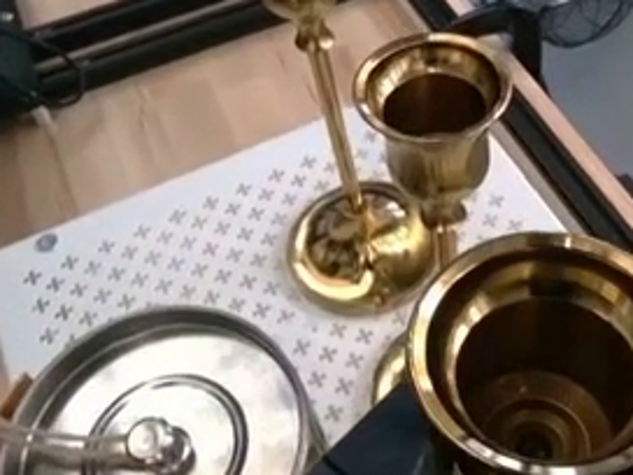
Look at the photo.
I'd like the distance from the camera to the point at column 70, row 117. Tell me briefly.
Approximately 25.3 inches.
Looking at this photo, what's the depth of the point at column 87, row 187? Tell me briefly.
I'd say 23.4 inches.
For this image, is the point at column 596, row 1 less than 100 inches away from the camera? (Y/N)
Y.
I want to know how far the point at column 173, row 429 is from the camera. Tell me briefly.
Somewhere near 7.8 inches.
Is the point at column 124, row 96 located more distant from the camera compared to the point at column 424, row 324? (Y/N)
Y.
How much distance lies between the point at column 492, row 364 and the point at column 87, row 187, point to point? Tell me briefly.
Around 20.9 inches.
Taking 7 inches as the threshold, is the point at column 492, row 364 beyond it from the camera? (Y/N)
N.
